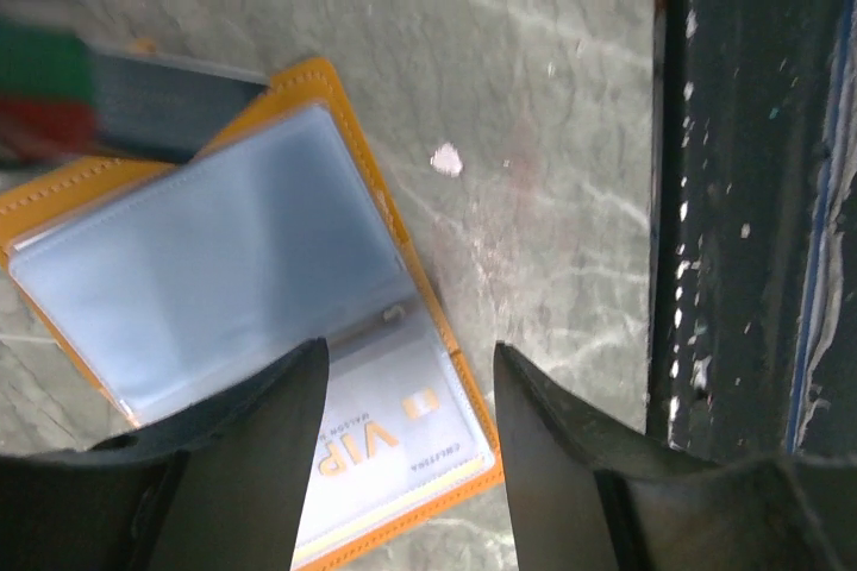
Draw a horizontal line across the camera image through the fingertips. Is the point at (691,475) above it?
no

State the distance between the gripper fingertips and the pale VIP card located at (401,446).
0.044 meters

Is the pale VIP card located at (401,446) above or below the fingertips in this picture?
below

